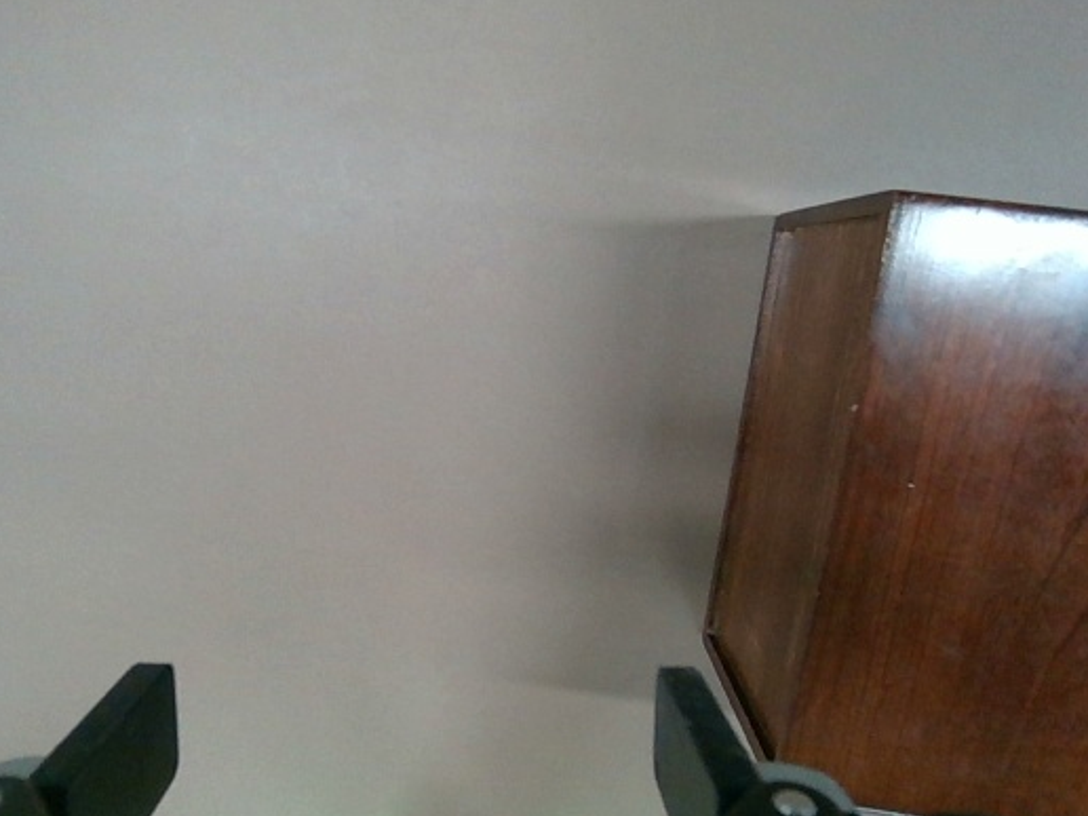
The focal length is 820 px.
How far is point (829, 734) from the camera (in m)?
0.461
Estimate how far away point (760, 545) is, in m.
0.560
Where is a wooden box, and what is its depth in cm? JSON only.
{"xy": [920, 614], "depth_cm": 44.5}
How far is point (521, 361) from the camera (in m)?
0.656
